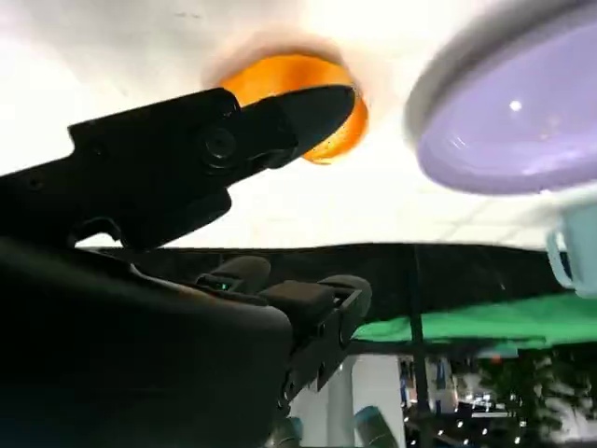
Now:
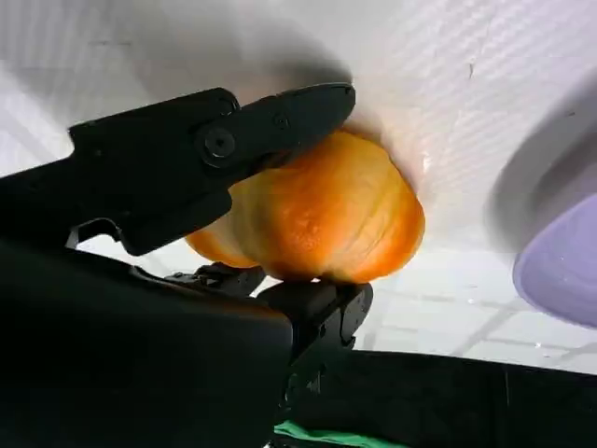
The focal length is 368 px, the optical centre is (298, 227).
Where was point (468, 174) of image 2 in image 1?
[395, 84]
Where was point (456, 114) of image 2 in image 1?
[390, 46]
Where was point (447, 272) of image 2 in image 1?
[378, 160]
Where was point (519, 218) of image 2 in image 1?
[423, 115]
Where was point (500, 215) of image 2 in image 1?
[412, 113]
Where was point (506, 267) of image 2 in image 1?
[416, 153]
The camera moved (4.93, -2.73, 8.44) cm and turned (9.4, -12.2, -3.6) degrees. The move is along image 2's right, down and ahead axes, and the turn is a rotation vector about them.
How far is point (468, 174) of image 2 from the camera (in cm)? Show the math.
In image 1: (395, 84)
Lens distortion: small
With the camera's turn undone = (395, 84) rotated by (-9.4, 12.2, 3.6) degrees = (486, 150)
Disparity in y = 150 - 174 = -24 px
Pixels from centre = 150 - 227 = -77 px
Depth = (focal length * move down - pixels from centre * move ahead) / disparity = (368 * (-2.73) - (-77) * 8.44) / (-24) = (-1004.64 - (-649.88)) / (-24) = -354.76 / (-24) = 14.8 cm
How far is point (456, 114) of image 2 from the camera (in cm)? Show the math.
In image 1: (390, 46)
Lens distortion: small
With the camera's turn undone = (390, 46) rotated by (-9.4, 12.2, 3.6) degrees = (480, 113)
Disparity in x = 480 - 456 = 24 px
Pixels from centre = 480 - 298 = 182 px
Depth = (focal length * move right - pixels from centre * move ahead) / disparity = (368 * 4.93 - 182 * 8.44) / 24 = (1814.24 - 1536.08) / 24 = 278.16 / 24 = 11.6 cm
